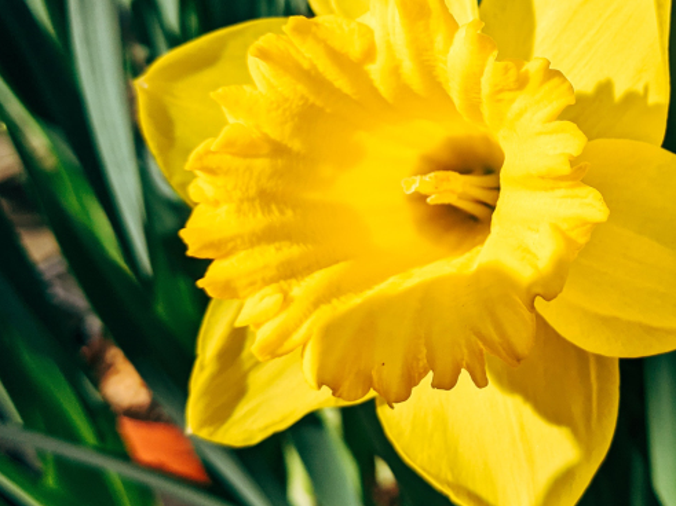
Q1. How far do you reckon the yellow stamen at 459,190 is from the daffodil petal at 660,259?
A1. That's roughly 0.040 m.

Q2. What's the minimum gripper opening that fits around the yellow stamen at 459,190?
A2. Best guess: 0.006 m.

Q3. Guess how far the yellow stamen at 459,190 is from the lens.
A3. Roughly 0.159 m.

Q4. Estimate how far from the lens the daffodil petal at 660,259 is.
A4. Maybe 0.131 m.

